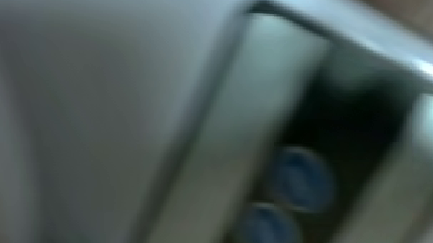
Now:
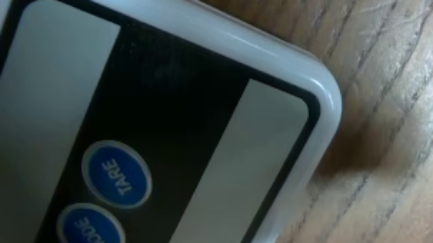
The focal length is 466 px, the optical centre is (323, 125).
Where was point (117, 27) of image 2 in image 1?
[328, 44]
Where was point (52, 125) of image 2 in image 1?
[256, 129]
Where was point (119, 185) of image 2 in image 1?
[301, 189]
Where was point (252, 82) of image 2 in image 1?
out of view
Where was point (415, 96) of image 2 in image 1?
out of view
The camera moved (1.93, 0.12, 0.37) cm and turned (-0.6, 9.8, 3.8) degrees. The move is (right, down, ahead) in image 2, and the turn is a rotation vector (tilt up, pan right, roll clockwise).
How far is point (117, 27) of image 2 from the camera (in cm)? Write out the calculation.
In image 1: (328, 44)
Lens distortion: small
With the camera's turn undone = (328, 44) rotated by (0.6, -9.8, -3.8) degrees = (242, 40)
Shift in x = 242 - 117 = 125 px
Pixels from centre = 242 - 323 = -81 px
Depth = (focal length × move right - pixels from centre × move ahead) / shift = (466 × 1.93 - (-81) × 0.37) / 125 = (899.38 - (-29.97)) / 125 = 929.35 / 125 = 7.4 cm
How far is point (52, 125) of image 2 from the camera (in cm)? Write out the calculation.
In image 1: (256, 129)
Lens distortion: small
With the camera's turn undone = (256, 129) rotated by (0.6, -9.8, -3.8) degrees = (172, 132)
Shift in x = 172 - 52 = 120 px
Pixels from centre = 172 - 323 = -151 px
Depth = (focal length × move right - pixels from centre × move ahead) / shift = (466 × 1.93 - (-151) × 0.37) / 120 = (899.38 - (-55.87)) / 120 = 955.25 / 120 = 8.0 cm
